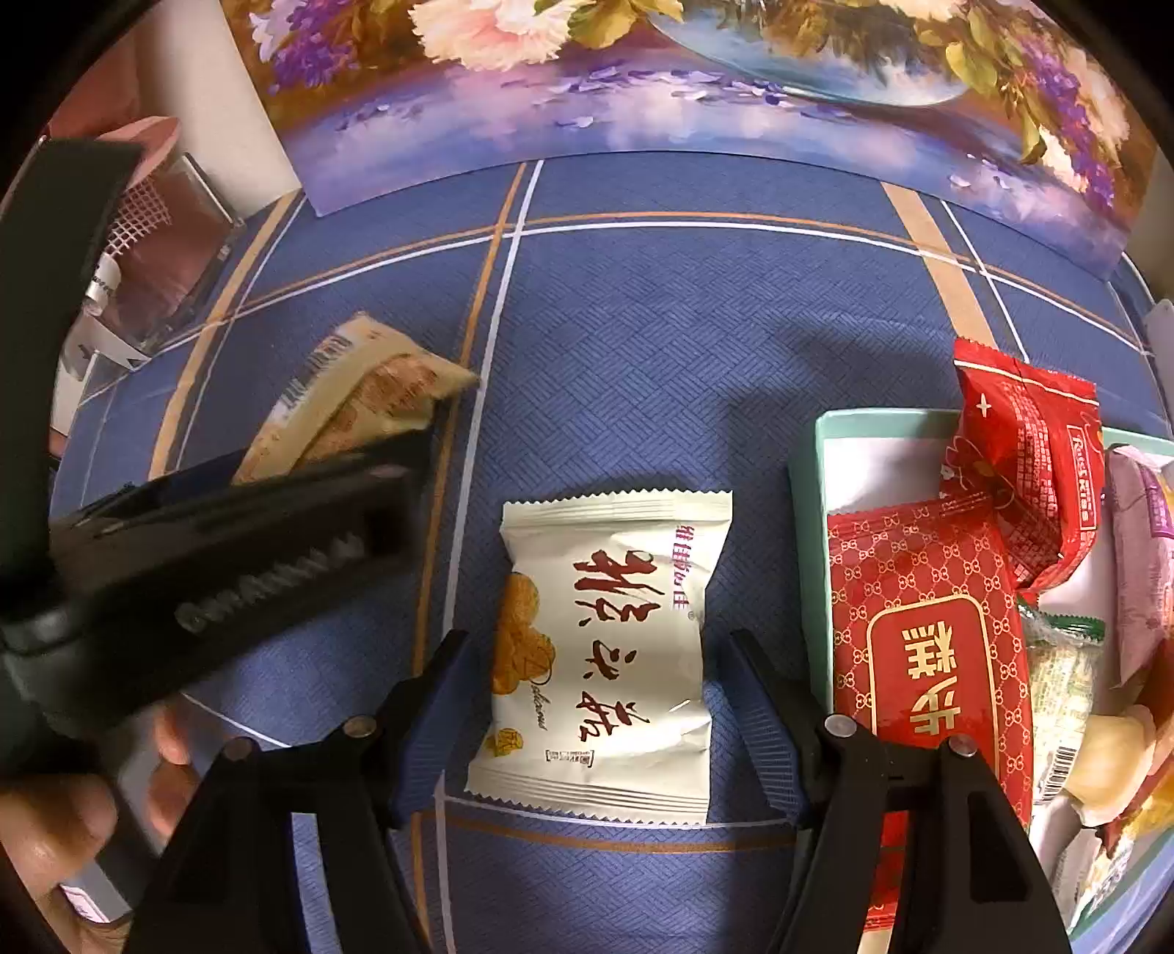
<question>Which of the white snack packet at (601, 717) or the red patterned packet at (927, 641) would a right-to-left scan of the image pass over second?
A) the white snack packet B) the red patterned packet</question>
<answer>A</answer>
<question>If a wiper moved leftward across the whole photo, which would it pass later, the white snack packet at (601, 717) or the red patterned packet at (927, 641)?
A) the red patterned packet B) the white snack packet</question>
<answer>B</answer>
